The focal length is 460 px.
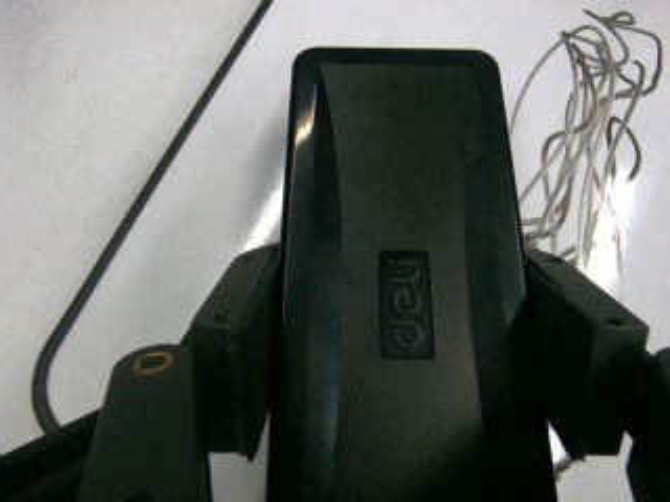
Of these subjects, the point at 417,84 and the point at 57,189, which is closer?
the point at 417,84

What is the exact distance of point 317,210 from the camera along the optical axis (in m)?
0.084

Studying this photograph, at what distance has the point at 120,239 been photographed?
0.423 feet

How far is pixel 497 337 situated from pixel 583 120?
92 mm

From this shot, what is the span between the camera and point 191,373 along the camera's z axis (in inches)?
2.43

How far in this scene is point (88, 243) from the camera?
0.431 ft

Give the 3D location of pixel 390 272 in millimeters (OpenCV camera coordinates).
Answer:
(10, 4, 79)

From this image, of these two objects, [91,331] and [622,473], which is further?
[91,331]

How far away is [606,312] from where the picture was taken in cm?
6.4

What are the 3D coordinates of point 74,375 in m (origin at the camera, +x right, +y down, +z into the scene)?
(-0.066, 0.032, 0.118)

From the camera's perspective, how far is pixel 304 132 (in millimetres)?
89

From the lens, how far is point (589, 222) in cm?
12.2

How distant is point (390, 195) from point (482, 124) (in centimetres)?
2.5

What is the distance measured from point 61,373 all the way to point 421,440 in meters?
0.096

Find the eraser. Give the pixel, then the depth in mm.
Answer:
(405, 210), 83 mm

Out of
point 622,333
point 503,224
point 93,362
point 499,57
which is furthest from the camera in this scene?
point 499,57

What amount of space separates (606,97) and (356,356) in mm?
119

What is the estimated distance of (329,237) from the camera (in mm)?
82

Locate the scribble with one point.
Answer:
[587,126]
